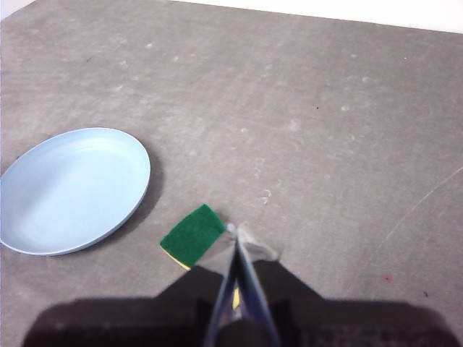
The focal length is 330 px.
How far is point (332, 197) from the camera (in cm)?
41.0
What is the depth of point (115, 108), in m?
0.553
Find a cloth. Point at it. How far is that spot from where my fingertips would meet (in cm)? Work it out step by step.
Where the fingertips would meet: pixel (236, 235), depth ≈ 13.4 cm
Cloth: pixel (193, 234), depth ≈ 34.8 cm
Ahead = object depth − fingertip depth = 34.8 − 13.4 = 21.4 cm
Right of the fingertips ≈ -4.7 cm
Down from the fingertips ≈ 4.0 cm
Distance = √(ahead² + right² + down²) = √(21.4² + (-4.7)² + 4.0²) = 22.3 cm
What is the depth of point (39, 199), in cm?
43.4
